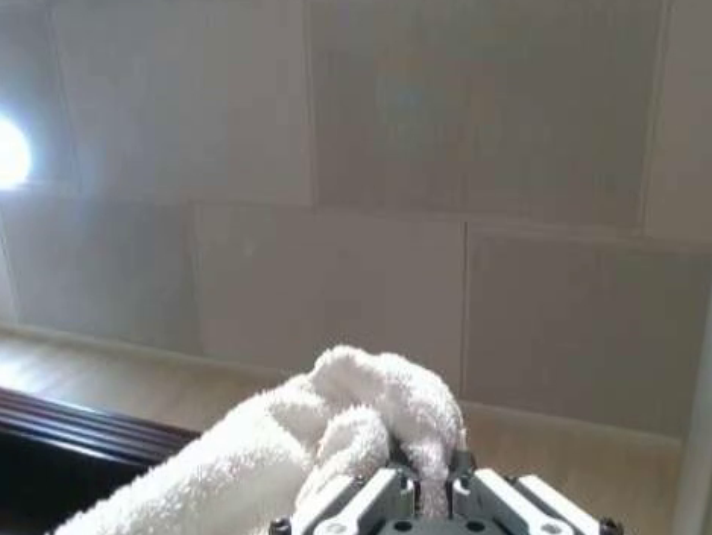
Measured from the camera, the spot at (x=560, y=248) is 78cm away.
As far as I can tell, the spot at (x=436, y=43) is 80cm from the camera.
The range from the camera to the spot at (x=595, y=322) is 78cm.
From the camera's viewpoint, the farther of the spot at (x=269, y=371) and the spot at (x=510, y=204) is the spot at (x=269, y=371).
The spot at (x=410, y=321) lies at roughly 95cm from the camera.
As far as I can tell, the spot at (x=570, y=412) is 84cm from the camera.
